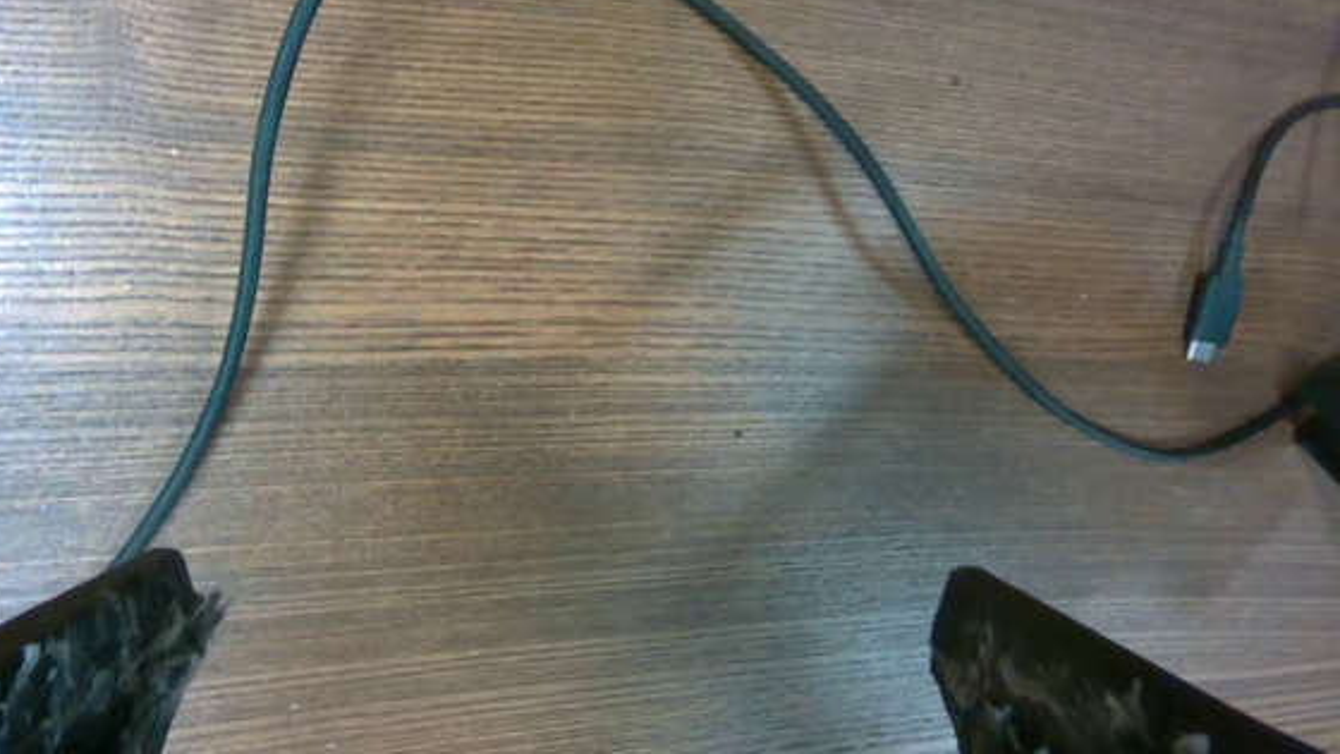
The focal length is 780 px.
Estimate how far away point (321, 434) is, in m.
0.194
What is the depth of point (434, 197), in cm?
19.4
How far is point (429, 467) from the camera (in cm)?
20.2
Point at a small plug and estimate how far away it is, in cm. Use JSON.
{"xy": [1221, 286], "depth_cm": 26.0}
